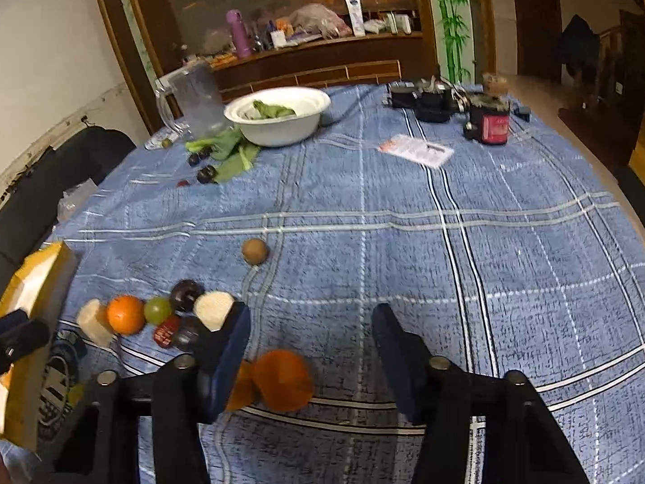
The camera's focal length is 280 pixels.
How wide does the lone fruit measure?
22 millimetres
Who's closer to the camera, the lone fruit or the jug?
[1] the lone fruit
[2] the jug
1
